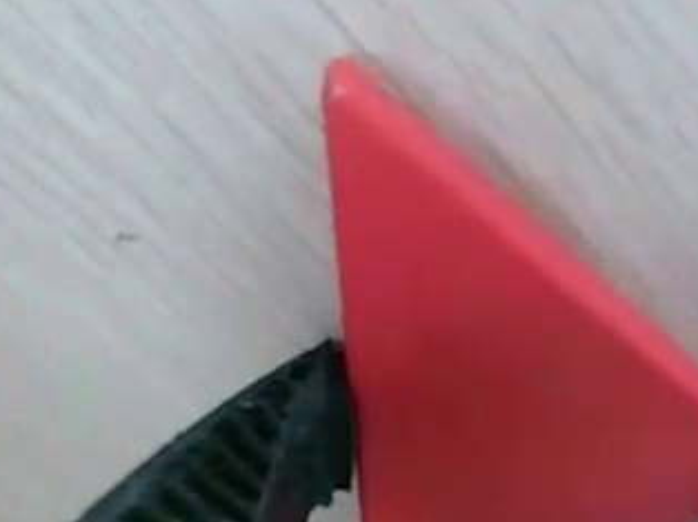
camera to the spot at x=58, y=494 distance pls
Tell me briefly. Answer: Close to 13.5 cm.
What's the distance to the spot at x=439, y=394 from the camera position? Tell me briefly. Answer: I'd estimate 11.3 cm.
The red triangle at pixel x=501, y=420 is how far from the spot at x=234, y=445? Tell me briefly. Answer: I get 3.0 cm.
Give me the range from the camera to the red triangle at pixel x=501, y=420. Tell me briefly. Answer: It's 11.4 cm away.
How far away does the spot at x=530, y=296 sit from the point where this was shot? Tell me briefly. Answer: Looks like 10.4 cm.
